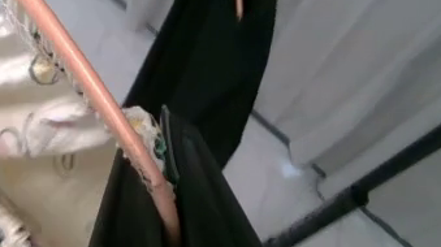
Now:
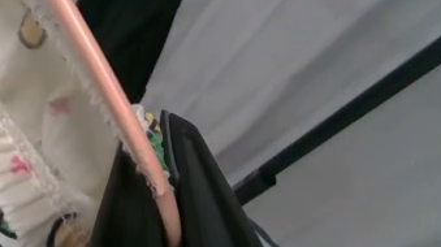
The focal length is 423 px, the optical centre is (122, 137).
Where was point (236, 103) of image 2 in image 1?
[344, 94]
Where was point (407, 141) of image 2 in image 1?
out of view
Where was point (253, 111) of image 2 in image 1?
[363, 101]
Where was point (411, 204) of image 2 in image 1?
out of view
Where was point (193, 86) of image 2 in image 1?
[295, 79]
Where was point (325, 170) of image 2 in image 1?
out of view
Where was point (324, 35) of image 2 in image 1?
out of view
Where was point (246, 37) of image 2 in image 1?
[350, 25]
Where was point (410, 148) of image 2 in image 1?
out of view
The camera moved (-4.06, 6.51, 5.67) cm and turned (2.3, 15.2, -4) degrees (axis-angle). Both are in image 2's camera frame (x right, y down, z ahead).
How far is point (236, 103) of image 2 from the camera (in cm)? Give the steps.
Match in image 1: (344, 94)
Lens distortion: small
With the camera's turn undone = (344, 94) rotated by (-2.3, -15.2, 4) degrees = (217, 125)
Shift in y = 125 - 103 = 22 px
Pixels from centre = 125 - 137 = -12 px
Depth = (focal length * move down - pixels from centre * move ahead) / shift = (423 * 6.51 - (-12) * 5.67) / 22 = (2753.73 - (-68.04)) / 22 = 2821.77 / 22 = 128.3 cm
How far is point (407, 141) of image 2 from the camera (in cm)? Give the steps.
Match in image 1: out of view, so can't triangulate
Depth by eye ≈ 106.4 cm
